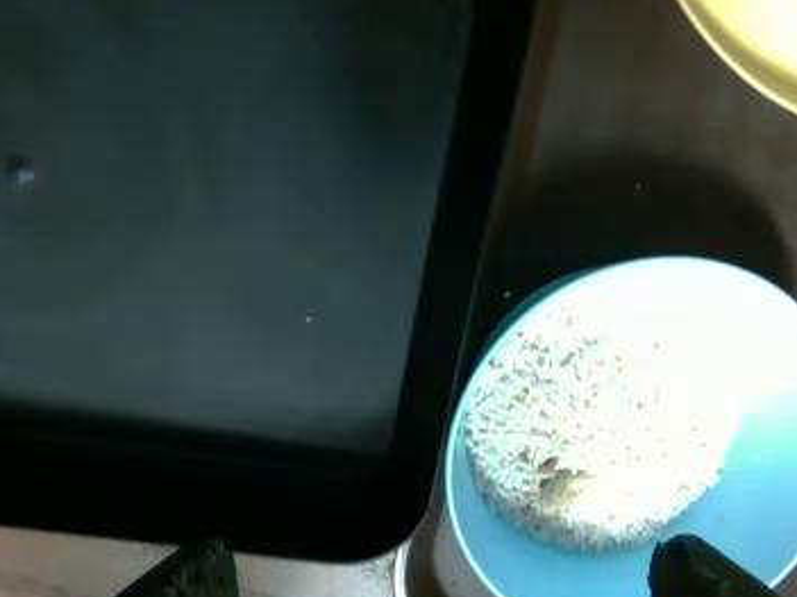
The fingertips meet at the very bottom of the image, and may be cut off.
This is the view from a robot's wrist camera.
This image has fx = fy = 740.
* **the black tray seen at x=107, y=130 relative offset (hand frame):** 9.8 centimetres left, then 2.6 centimetres up, then 14.8 centimetres forward
